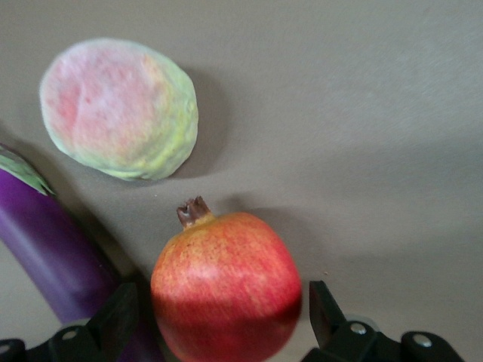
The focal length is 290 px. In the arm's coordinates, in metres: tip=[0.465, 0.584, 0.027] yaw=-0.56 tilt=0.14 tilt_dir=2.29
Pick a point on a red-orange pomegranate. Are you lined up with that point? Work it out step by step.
Red-orange pomegranate: at (226, 278)
Going straight down, the gripper lands at: (224, 288)
Error right in the image ≈ 0.010 m
Error up in the image ≈ 0.022 m
Image right, in the arm's axes = (cos(yaw), sin(yaw)) = (cos(-0.56), sin(-0.56)) = (0.847, -0.531)
Image up, in the arm's axes = (-sin(yaw), cos(yaw)) = (0.531, 0.847)
Move = error right · image right + error up · image up = 0.010 · (0.847, -0.531) + 0.022 · (0.531, 0.847) = (0.020, 0.013) m
Target = tip + move = (0.465, 0.584) + (0.020, 0.013) = (0.485, 0.597) m
Distance to move = √(0.020² + 0.013²) = 0.024 m
Lined up (within 0.02 m)? 0.024 ≥ 0.02, so no
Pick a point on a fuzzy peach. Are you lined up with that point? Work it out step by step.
Fuzzy peach: at (120, 108)
Going straight down, the gripper lands at: (224, 288)
Error right in the image ≈ -0.037 m
Error up in the image ≈ 0.095 m
Image right, in the arm's axes = (cos(yaw), sin(yaw)) = (cos(-0.56), sin(-0.56)) = (0.847, -0.531)
Image up, in the arm's axes = (-sin(yaw), cos(yaw)) = (0.531, 0.847)
Move = error right · image right + error up · image up = -0.037 · (0.847, -0.531) + 0.095 · (0.531, 0.847) = (0.019, 0.100) m
Target = tip + move = (0.465, 0.584) + (0.019, 0.100) = (0.484, 0.684) m
Distance to move = √(0.019² + 0.100²) = 0.102 m
Lined up (within 0.02 m)? 0.102 ≥ 0.02, so no
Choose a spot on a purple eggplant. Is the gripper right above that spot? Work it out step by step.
Purple eggplant: at (52, 250)
Going straight down, the gripper lands at: (224, 288)
Error right in the image ≈ -0.091 m
Error up in the image ≈ 0.024 m
Image right, in the arm's axes = (cos(yaw), sin(yaw)) = (cos(-0.56), sin(-0.56)) = (0.847, -0.531)
Image up, in the arm's axes = (-sin(yaw), cos(yaw)) = (0.531, 0.847)
Move = error right · image right + error up · image up = -0.091 · (0.847, -0.531) + 0.024 · (0.531, 0.847) = (-0.064, 0.069) m
Target = tip + move = (0.465, 0.584) + (-0.064, 0.069) = (0.401, 0.653) m
Distance to move = √((-0.064)² + 0.069²) = 0.094 m
Lined up (within 0.02 m)? 0.094 ≥ 0.02, so no
